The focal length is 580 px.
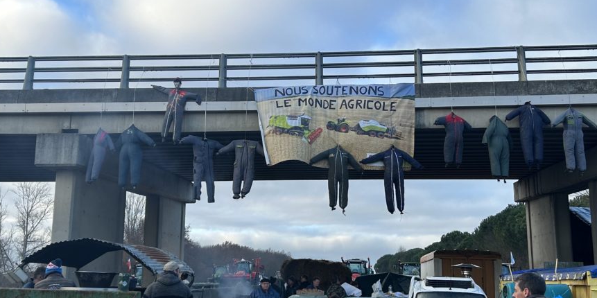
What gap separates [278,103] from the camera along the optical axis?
644 inches

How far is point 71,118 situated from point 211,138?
13.4 ft

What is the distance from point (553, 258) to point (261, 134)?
12291 millimetres

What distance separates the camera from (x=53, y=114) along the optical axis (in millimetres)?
17224

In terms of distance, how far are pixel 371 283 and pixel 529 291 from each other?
1851 cm

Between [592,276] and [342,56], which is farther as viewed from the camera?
[342,56]

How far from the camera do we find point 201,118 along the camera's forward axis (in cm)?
1687

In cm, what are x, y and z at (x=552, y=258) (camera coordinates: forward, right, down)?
(2123, 938, 405)

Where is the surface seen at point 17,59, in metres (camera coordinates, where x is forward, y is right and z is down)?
(17.70, -8.39, -2.66)

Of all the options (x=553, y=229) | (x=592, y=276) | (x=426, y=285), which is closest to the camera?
(x=592, y=276)

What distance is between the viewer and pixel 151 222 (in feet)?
76.7

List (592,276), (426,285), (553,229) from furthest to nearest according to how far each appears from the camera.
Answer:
(553,229)
(426,285)
(592,276)

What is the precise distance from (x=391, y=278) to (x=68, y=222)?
11.4m

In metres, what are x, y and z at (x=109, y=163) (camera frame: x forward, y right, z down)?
(18.77, -6.01, 0.48)

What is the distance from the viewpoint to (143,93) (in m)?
17.1

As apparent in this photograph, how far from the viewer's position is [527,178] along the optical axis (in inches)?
914

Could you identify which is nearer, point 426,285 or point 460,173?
point 426,285

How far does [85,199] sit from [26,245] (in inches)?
1456

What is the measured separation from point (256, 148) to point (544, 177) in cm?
1131

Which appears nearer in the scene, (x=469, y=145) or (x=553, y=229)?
(x=469, y=145)

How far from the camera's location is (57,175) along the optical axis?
57.4 ft

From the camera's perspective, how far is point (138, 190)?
2131cm

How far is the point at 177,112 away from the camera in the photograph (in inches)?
643
